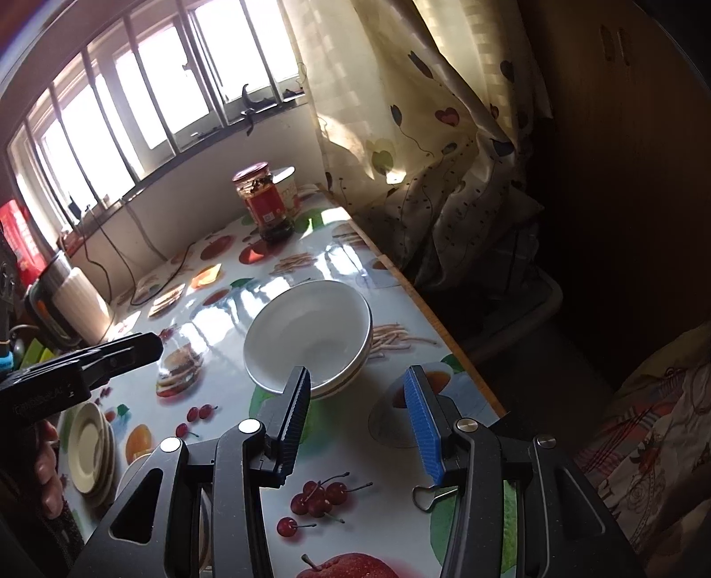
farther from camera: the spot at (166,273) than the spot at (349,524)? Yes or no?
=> yes
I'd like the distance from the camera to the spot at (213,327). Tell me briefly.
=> Depth: 34.6 cm.
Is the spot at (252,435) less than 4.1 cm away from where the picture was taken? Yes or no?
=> no
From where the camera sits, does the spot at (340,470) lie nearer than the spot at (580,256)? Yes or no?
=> yes
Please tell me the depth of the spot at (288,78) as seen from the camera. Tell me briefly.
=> 49.9 cm, roughly.
